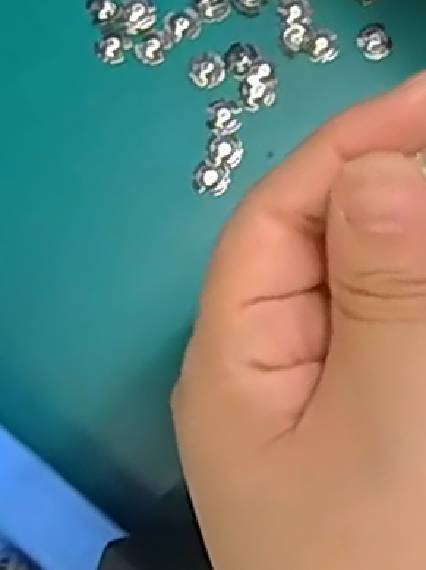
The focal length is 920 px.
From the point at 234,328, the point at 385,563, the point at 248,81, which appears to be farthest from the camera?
the point at 248,81

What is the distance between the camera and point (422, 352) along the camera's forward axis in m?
0.161

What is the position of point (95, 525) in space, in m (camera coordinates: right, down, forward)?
(-0.027, 0.055, 0.220)

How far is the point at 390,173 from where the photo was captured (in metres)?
0.161

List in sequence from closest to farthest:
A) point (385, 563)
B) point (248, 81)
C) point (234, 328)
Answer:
point (385, 563)
point (234, 328)
point (248, 81)

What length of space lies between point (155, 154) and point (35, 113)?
3.8 cm

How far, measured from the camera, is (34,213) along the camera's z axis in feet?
0.881

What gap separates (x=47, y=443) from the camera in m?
0.257

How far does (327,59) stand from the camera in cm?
26.9

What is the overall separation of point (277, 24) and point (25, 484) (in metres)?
0.146

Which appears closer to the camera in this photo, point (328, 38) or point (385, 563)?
point (385, 563)

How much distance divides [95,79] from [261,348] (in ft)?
0.428

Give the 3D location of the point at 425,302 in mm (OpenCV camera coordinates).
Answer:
(38, 3, 164)

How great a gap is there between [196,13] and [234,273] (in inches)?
4.86

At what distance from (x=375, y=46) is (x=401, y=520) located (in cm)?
16.2

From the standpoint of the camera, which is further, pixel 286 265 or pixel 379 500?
pixel 286 265

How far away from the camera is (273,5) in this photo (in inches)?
10.57

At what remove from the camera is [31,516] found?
0.219 meters

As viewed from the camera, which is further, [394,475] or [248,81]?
[248,81]

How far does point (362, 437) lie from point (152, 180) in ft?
0.431

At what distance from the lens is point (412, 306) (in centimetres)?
16.3

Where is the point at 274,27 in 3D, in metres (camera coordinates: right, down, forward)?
(0.018, -0.076, 0.268)

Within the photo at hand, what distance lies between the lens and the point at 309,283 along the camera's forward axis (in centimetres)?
17.6
